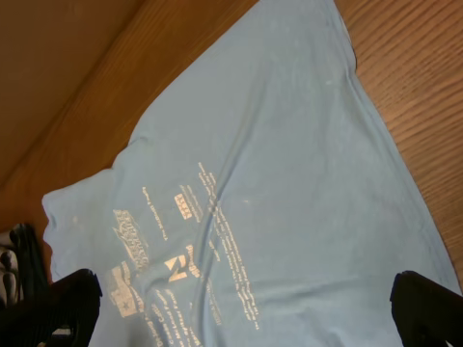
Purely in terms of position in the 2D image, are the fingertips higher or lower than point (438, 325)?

Higher

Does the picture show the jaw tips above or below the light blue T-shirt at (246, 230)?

Below

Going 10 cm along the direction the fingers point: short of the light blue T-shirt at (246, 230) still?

Yes

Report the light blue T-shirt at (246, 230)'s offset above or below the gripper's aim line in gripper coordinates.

Down by 18.7 cm

